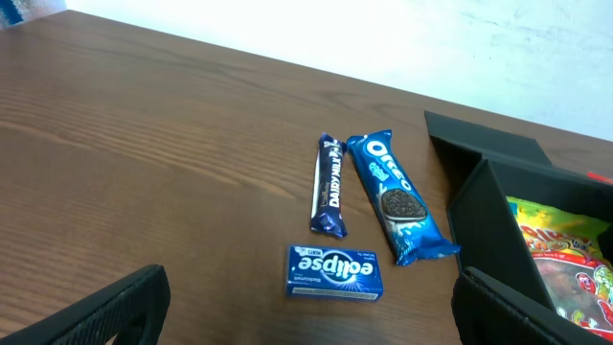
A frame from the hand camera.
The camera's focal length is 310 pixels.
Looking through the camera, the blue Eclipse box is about 245 mm away.
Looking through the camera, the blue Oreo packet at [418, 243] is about 270 mm away.
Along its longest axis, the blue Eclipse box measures 75 mm.
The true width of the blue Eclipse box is 40 mm.
